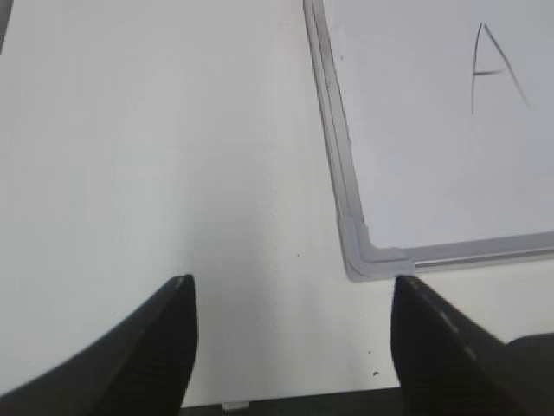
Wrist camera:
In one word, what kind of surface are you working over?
Table

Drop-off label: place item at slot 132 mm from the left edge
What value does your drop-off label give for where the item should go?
The label gives 132 mm.

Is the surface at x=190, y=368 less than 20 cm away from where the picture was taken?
Yes

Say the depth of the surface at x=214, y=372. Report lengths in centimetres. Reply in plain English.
Around 30.2 cm.

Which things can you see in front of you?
I can see a white table, a whiteboard with a grey frame and a dark letter-like mark, and my two dark gripper fingers.

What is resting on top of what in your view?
A grey-framed whiteboard is resting on a white table.

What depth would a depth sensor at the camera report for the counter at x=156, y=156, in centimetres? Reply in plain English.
It's roughly 38.3 cm from the lens.

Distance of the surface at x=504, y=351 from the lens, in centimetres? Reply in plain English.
I'd estimate 8.0 cm.

